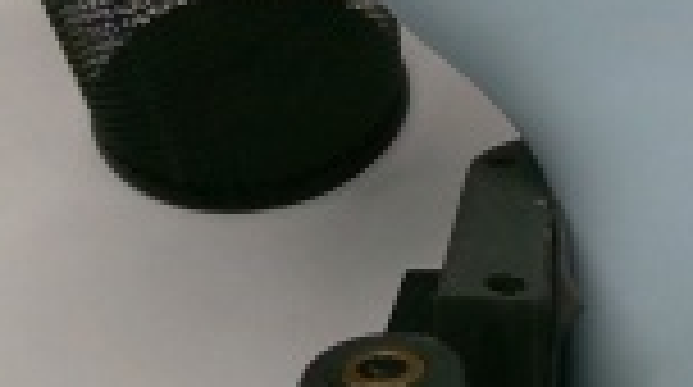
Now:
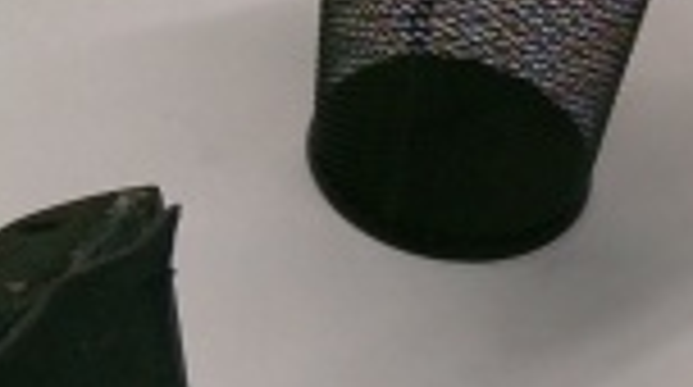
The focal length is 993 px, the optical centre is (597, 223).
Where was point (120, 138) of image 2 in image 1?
out of view
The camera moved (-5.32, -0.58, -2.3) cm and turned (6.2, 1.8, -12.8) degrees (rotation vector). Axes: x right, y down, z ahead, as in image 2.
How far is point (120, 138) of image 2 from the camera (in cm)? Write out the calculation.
Same point in image 1: out of view, so can't triangulate
Depth ≈ 27.0 cm
